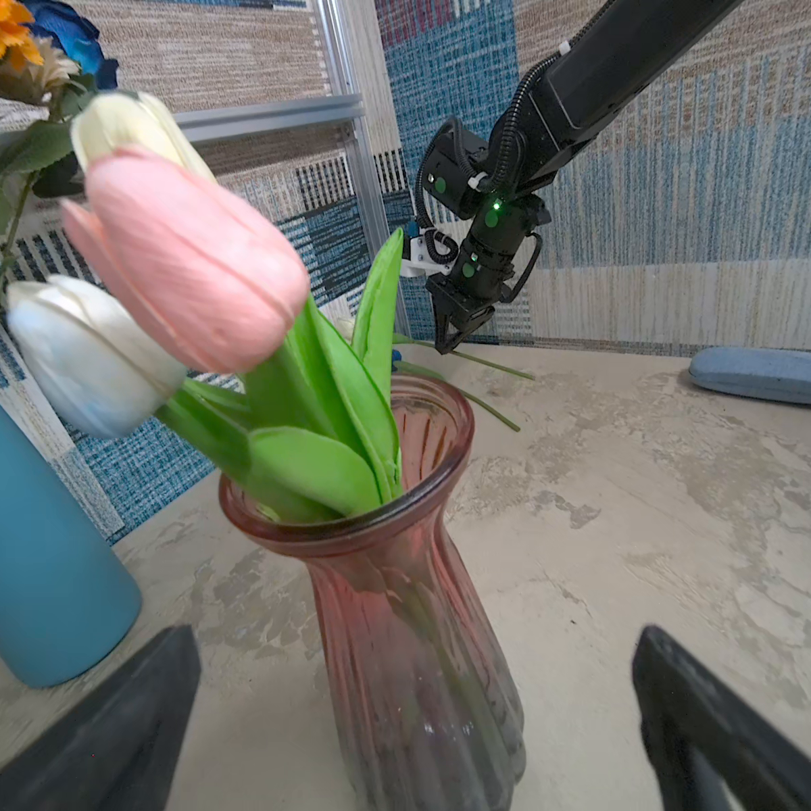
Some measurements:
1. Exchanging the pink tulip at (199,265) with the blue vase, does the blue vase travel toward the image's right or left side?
Right.
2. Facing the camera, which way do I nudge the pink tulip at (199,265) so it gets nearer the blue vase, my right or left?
Right.
